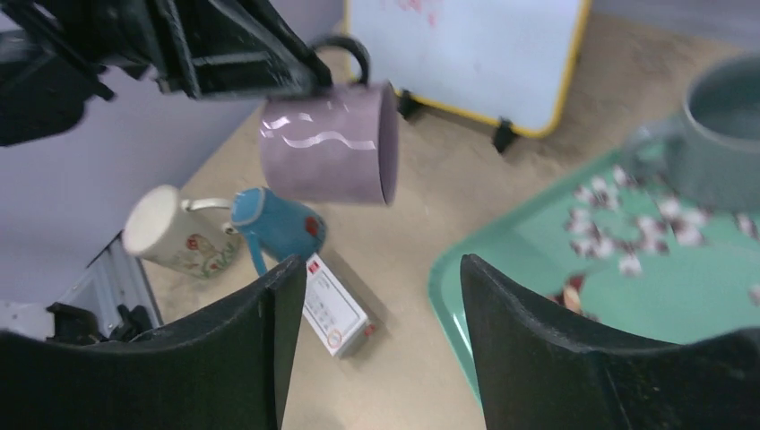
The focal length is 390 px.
In the direction the fingers point, how far is the green tray seen at 644,260 ahead of the jaws?
Roughly 10 cm
In the direction the fingers point, how far is the mug seen at 697,147 ahead of the jaws?
Roughly 14 cm
Should the hand be moved left or right to match up with the mug seen at 697,147?
Right
